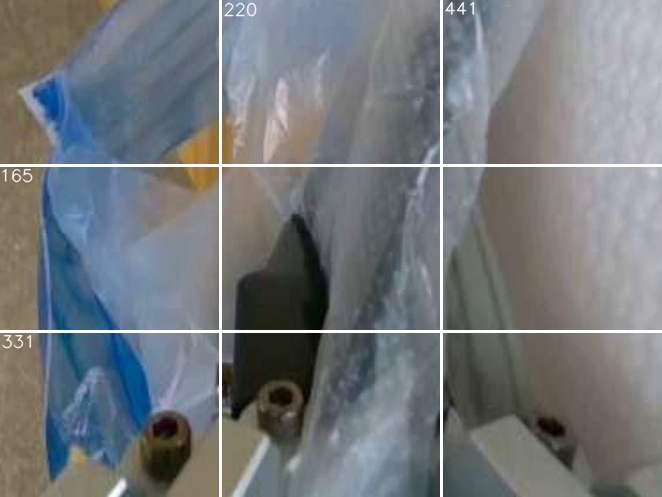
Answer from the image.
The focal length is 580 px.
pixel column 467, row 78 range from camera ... 104 mm
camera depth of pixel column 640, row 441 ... 100 mm
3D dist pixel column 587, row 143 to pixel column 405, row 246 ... 37 mm
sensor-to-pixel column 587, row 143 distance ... 109 mm
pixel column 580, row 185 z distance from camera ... 110 mm
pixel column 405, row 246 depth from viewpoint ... 100 mm
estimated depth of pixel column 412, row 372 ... 98 mm
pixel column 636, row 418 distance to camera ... 101 mm
